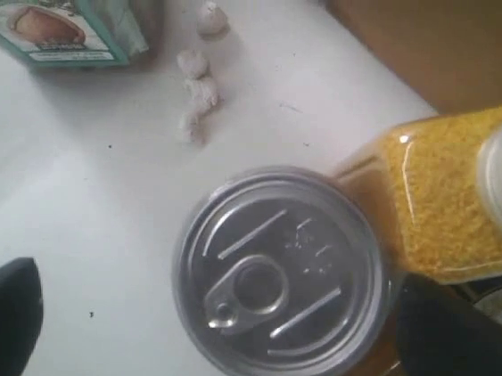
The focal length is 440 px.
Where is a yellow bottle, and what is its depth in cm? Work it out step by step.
Position in the image: (430, 184)
Edges: (419, 121), (447, 282)
Apparent size = √((447 − 419)² + (282 − 121)²) = 163 px
Real size ≈ 5.1 cm
Distance = focal length × real size / apparent size = 440 × 5.1 / 163 = 13.8 cm
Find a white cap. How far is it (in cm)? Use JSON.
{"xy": [493, 169], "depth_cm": 12.7}
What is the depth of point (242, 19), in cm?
29.4
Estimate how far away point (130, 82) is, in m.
0.293
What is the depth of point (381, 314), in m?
0.152
